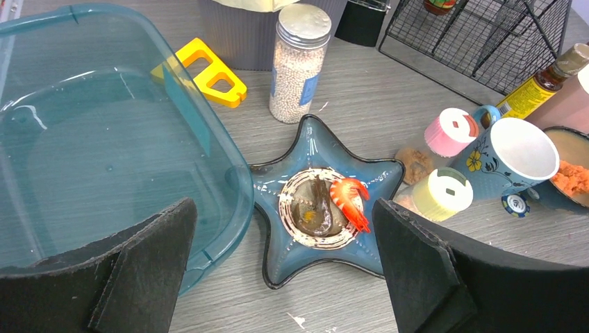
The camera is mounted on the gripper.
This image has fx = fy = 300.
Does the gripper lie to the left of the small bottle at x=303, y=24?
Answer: Yes.
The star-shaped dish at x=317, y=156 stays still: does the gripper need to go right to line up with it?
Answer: Yes.
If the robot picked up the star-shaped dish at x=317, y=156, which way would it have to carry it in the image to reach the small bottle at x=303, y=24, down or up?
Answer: Up.
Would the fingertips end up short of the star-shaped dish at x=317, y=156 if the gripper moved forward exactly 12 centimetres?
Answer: Yes.
